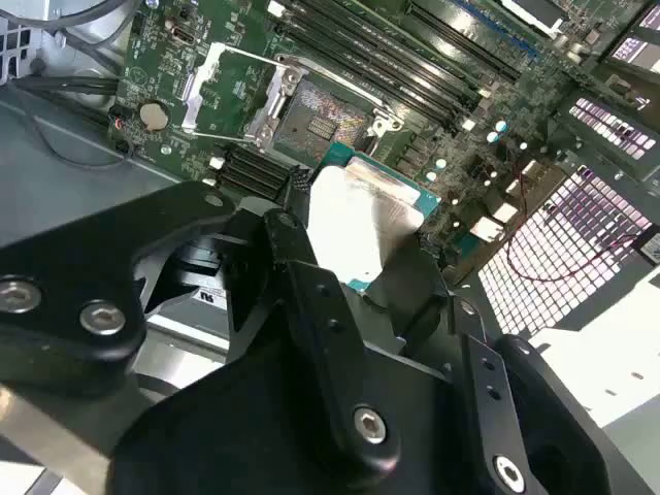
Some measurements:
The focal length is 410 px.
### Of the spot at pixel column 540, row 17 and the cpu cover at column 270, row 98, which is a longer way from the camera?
cpu cover at column 270, row 98

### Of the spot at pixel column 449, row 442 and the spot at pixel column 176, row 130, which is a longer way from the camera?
spot at pixel column 176, row 130

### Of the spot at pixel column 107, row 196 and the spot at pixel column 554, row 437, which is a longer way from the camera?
spot at pixel column 107, row 196

